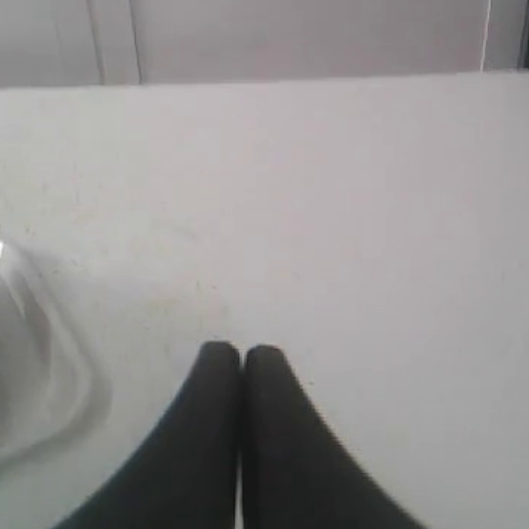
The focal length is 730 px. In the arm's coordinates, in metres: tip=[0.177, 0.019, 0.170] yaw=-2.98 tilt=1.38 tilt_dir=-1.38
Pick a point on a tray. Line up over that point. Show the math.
Tray: at (45, 353)
Where the gripper would land: below the image
Error right in the image ≈ -0.126 m
Error up in the image ≈ 0.212 m
Image right, in the arm's axes = (cos(yaw), sin(yaw)) = (cos(-2.98), sin(-2.98)) = (-0.987, -0.161)
Image up, in the arm's axes = (-sin(yaw), cos(yaw)) = (0.161, -0.987)
Move = error right × image right + error up × image up = -0.126 × (-0.987, -0.161) + 0.212 × (0.161, -0.987) = (0.158, -0.189) m
New position = tip + move = (0.177, 0.019) + (0.158, -0.189) = (0.335, -0.170) m
Length of the move = √(0.158² + (-0.189)²) = 0.246 m
Lined up already (within 0.02 m)? 0.246 ≥ 0.02, so no
